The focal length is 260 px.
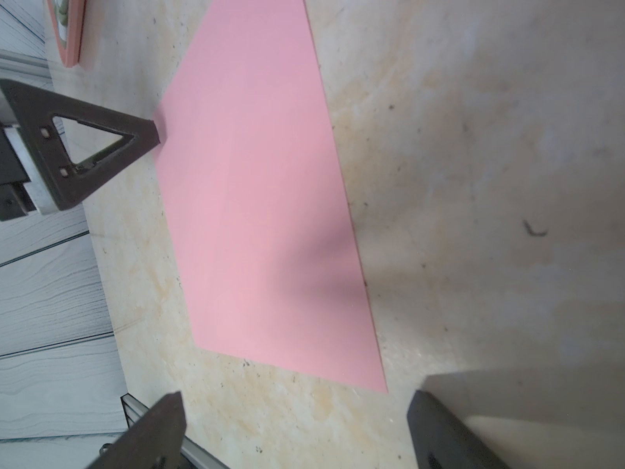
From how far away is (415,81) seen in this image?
0.082m

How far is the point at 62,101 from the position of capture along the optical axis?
15.8 cm

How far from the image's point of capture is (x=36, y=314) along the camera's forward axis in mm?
483

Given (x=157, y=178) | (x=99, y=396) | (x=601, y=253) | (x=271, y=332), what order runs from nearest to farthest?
1. (x=601, y=253)
2. (x=271, y=332)
3. (x=157, y=178)
4. (x=99, y=396)

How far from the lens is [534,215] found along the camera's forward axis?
68mm

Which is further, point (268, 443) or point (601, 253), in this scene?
point (268, 443)

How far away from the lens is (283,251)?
13.0 cm

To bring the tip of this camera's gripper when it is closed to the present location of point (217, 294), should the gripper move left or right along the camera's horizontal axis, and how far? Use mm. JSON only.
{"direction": "left", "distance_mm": 66}

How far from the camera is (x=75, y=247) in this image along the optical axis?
1.774ft

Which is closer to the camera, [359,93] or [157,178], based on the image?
[359,93]

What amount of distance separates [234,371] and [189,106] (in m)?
0.176

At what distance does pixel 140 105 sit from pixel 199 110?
0.374ft

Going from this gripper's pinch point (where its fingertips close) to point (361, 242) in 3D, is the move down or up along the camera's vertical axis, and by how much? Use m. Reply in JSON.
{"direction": "up", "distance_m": 0.052}

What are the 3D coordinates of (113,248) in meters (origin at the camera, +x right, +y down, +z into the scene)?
(-0.319, 0.022, 0.402)

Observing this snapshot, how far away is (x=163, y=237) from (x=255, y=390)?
0.161 meters

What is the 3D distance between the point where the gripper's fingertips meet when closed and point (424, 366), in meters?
0.045

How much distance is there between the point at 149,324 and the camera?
32.6cm

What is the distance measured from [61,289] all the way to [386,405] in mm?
690

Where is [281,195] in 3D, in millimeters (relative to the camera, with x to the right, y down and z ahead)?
(-15, -17, 126)

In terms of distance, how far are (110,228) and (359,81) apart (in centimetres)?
45.1

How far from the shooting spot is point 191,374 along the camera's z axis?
250mm

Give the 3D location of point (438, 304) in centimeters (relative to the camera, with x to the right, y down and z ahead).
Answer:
(4.0, 2.1, 8.5)

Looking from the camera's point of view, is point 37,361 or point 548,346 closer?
point 548,346

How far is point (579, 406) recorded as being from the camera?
66mm

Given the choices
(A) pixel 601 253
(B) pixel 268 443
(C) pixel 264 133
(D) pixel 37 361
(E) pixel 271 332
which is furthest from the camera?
(D) pixel 37 361

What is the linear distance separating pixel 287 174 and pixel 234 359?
0.136 m

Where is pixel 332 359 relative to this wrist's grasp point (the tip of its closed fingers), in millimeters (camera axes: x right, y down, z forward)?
(13, -2, 26)
